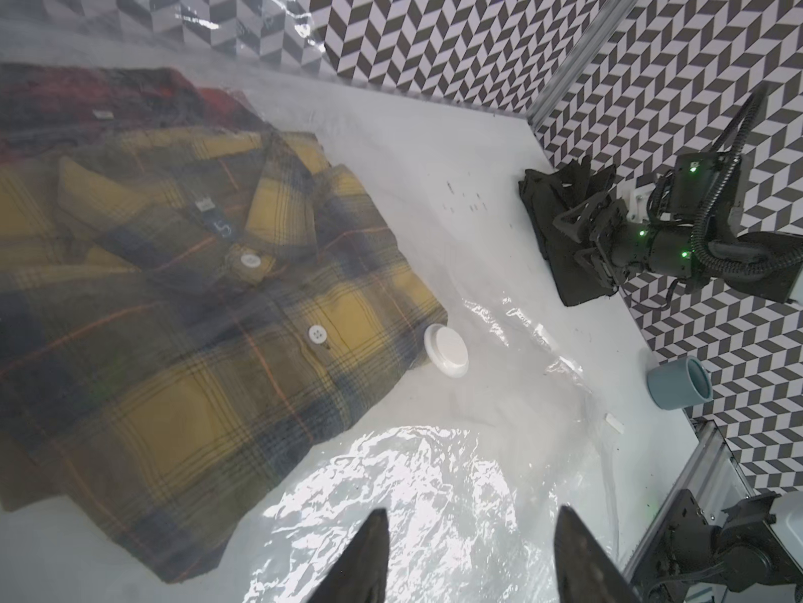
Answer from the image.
Prompt: How far the fingers are from the plaid shirt @ (150,260)?
Response: 25.9 centimetres

